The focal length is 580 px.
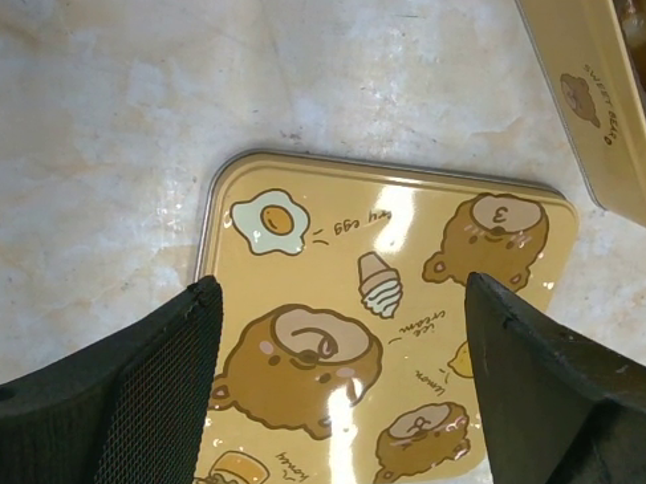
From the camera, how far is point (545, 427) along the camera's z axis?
95 mm

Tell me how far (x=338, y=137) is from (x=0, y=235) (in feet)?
0.458

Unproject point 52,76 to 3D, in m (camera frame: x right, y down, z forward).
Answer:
(-0.097, -0.060, 0.205)

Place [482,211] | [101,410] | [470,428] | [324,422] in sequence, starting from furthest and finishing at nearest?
1. [470,428]
2. [324,422]
3. [482,211]
4. [101,410]

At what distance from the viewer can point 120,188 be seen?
0.754 ft

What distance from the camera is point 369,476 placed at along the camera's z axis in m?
0.322

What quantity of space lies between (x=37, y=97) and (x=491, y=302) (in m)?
0.175

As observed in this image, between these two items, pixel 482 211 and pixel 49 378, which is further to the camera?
pixel 482 211

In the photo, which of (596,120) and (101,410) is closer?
(101,410)

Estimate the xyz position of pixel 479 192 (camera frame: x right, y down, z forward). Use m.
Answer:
(0.072, -0.023, 0.259)

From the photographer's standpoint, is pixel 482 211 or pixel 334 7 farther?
pixel 482 211

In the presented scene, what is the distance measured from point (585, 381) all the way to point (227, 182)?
171 mm

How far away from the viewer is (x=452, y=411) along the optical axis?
1.049ft

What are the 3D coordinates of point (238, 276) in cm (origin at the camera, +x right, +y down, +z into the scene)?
(-3.6, 1.4, 24.6)

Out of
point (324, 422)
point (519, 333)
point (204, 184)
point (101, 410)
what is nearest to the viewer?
point (101, 410)

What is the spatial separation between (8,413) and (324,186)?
0.606 ft

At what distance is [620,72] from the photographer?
0.676 ft

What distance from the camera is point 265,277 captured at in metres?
0.251

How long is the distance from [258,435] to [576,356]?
0.724 feet

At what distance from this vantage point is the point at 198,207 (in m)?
0.242

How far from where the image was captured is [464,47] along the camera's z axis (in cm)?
24.3

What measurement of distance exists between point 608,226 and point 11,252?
0.292m

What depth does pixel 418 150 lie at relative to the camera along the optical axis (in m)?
0.258
